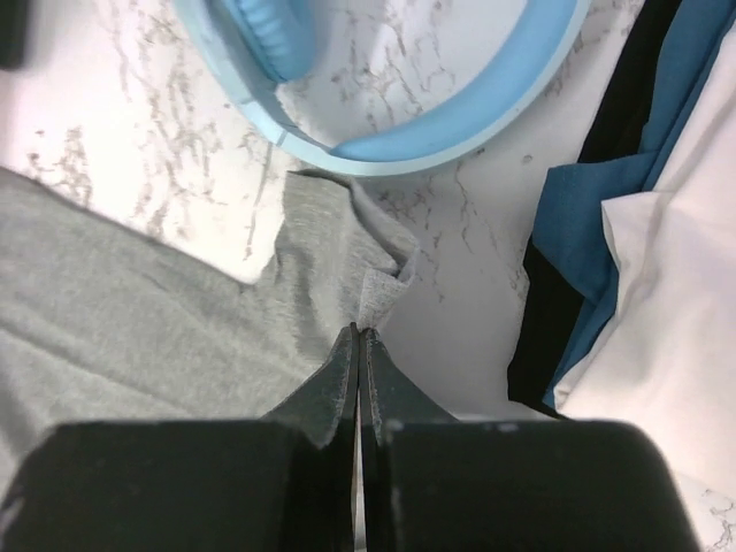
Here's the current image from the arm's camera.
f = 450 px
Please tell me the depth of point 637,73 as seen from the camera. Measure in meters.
About 0.213 m from the camera.
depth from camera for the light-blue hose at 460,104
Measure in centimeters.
Depth: 21.2 cm.
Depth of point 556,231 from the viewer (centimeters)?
It's about 21.6 cm away.
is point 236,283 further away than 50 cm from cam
no
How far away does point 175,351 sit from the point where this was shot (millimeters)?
The camera is 317 mm from point 175,351.
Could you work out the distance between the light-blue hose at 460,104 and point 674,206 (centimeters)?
approx 10.1 cm
